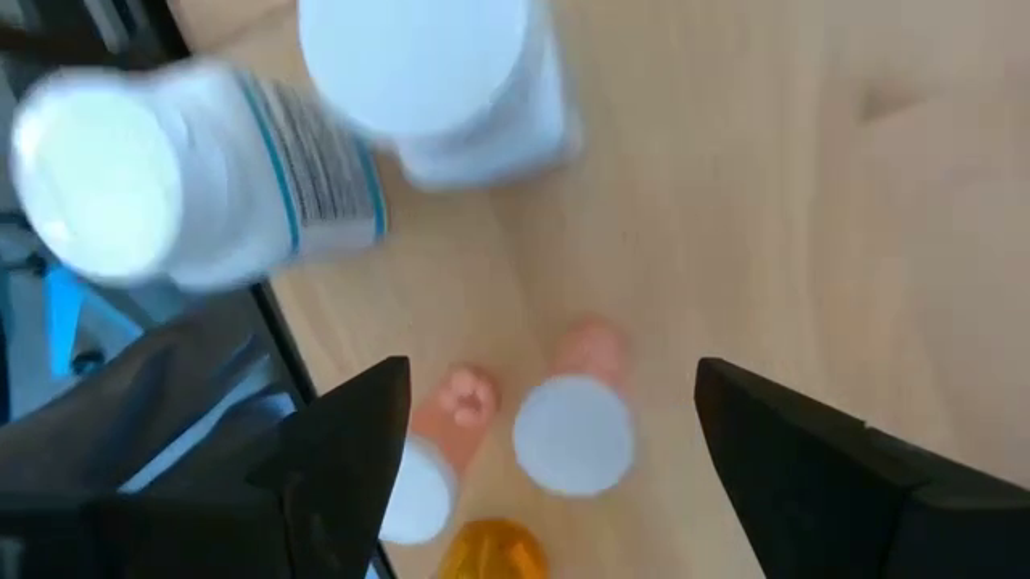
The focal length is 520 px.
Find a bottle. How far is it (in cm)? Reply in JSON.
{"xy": [435, 71], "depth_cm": 8.3}
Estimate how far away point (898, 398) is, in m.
0.15
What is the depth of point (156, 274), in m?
0.11
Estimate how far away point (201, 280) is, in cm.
11.5
